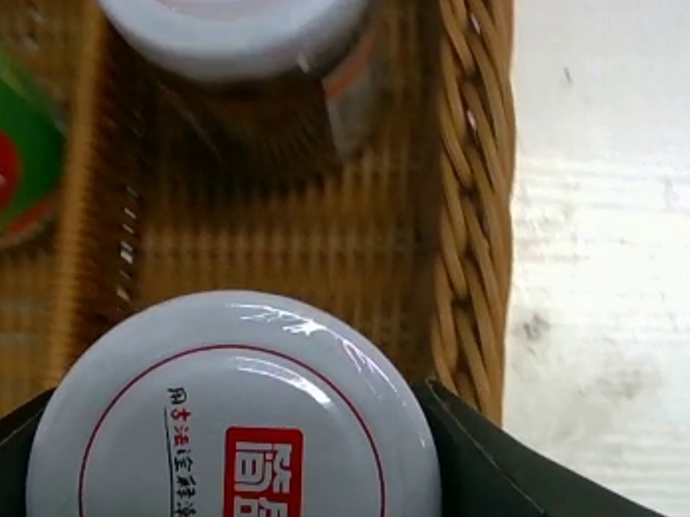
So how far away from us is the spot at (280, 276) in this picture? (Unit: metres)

Around 0.238m.

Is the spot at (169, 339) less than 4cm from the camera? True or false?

False

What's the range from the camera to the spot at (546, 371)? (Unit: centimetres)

Close to 23.8cm.

